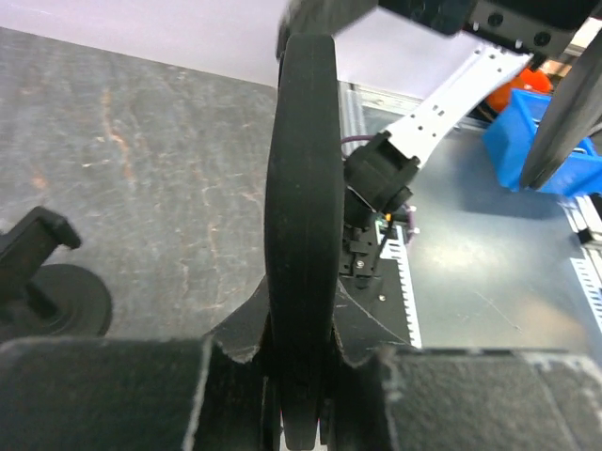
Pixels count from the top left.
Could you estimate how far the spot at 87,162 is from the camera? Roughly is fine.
roughly 19 inches
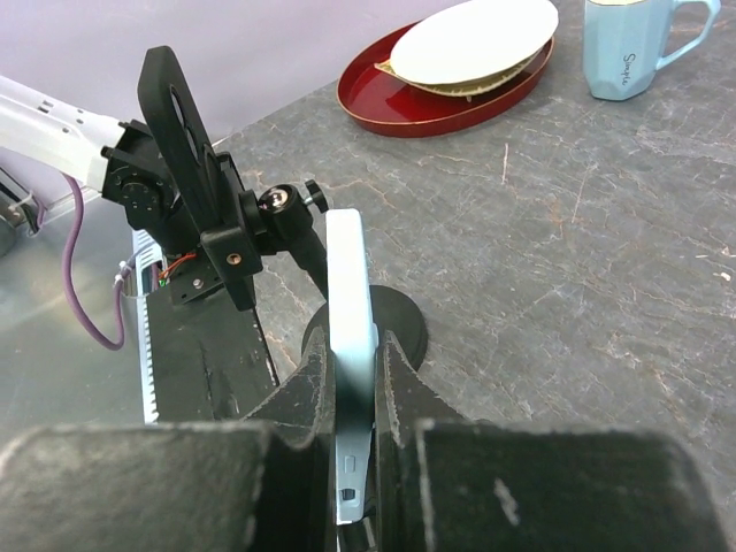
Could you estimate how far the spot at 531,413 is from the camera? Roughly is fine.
roughly 13 inches
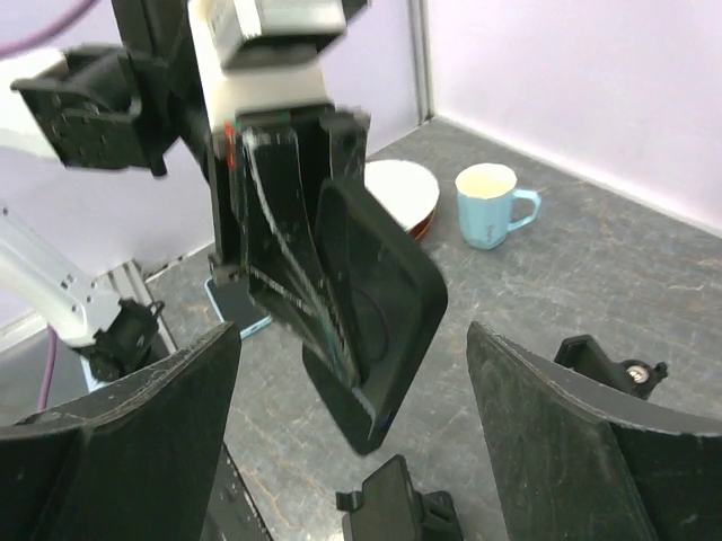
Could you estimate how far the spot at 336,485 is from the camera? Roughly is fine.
roughly 19 inches
